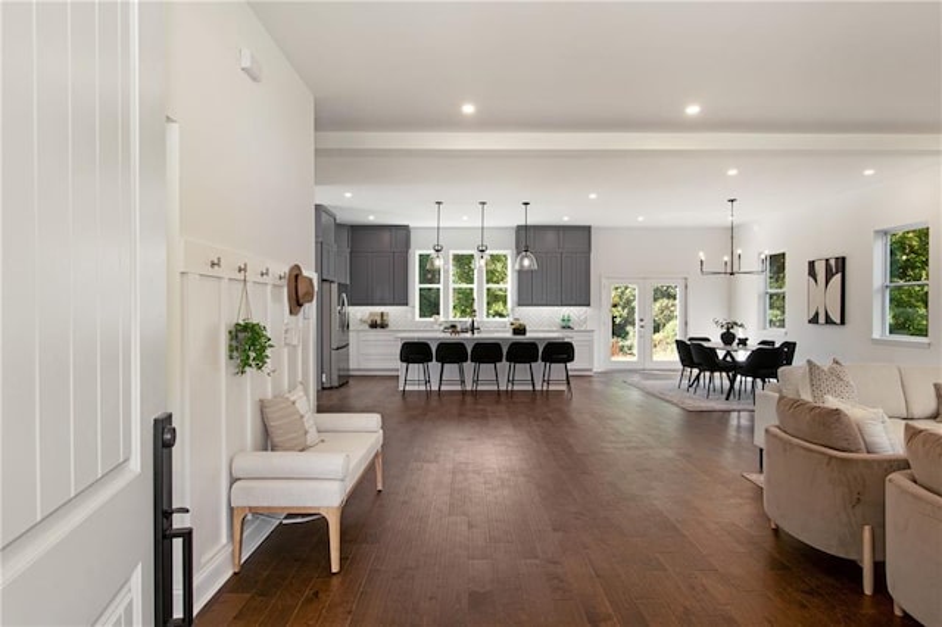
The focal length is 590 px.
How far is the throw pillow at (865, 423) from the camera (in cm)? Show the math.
Opposite edges: (830, 395), (885, 454)
True size ≈ 41.3 cm
Size in the image = √((885 − 830)² + (454 − 395)²) = 81 px
Distance from the camera = focal length × true size / size in the image = 590 × 41.3 / 81 = 300.8 cm
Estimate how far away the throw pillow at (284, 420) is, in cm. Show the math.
Opposite edges: (283, 395), (283, 451)
True size ≈ 32.3 cm
Size in the image = 451 − 395 = 56 px
Distance from the camera = focal length × true size / size in the image = 590 × 32.3 / 56 = 340.3 cm
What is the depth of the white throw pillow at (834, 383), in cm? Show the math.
Opposite edges: (808, 382), (852, 383)
True size ≈ 29.9 cm
Size in the image = √((852 − 808)² + (383 − 382)²) = 44 px
Distance from the camera = focal length × true size / size in the image = 590 × 29.9 / 44 = 400.9 cm
